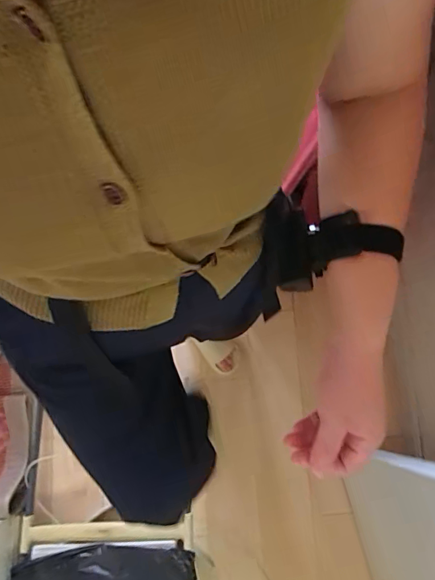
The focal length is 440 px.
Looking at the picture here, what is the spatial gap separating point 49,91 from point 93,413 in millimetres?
415

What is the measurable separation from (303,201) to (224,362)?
3.010 ft

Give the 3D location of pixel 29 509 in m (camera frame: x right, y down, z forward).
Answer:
(-0.511, 0.602, 1.168)

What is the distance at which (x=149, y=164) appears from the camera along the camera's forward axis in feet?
0.724

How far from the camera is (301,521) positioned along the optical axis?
3.811 ft

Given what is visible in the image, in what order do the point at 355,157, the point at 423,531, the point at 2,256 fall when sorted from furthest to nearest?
the point at 423,531
the point at 355,157
the point at 2,256

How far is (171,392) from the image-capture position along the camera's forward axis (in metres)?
0.619

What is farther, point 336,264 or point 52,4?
point 336,264

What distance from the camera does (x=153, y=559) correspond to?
42.19 inches

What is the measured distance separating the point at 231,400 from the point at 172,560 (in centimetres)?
44.5

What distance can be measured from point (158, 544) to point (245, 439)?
35.8cm

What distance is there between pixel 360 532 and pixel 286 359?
1.684 feet

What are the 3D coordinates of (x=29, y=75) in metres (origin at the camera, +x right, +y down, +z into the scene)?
(-0.075, -0.085, 0.188)

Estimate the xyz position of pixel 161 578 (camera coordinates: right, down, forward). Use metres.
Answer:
(-0.139, 0.719, 1.037)

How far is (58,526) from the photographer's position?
115.7 centimetres

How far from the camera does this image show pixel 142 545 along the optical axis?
109.5 cm

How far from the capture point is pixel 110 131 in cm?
20.5

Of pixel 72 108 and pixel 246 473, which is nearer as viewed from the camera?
pixel 72 108

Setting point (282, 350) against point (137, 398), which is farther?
point (282, 350)

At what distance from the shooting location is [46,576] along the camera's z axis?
3.476 feet

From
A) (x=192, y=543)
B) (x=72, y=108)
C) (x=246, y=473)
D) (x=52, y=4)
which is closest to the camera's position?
(x=52, y=4)

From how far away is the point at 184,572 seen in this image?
41.69 inches
